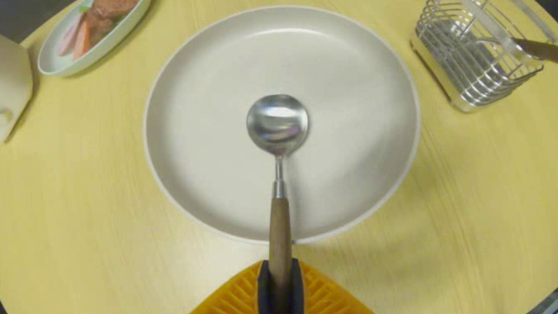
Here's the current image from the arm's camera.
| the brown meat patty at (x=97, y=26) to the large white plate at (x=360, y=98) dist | 32.2 cm |
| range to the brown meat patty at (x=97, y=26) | 23.1 cm |
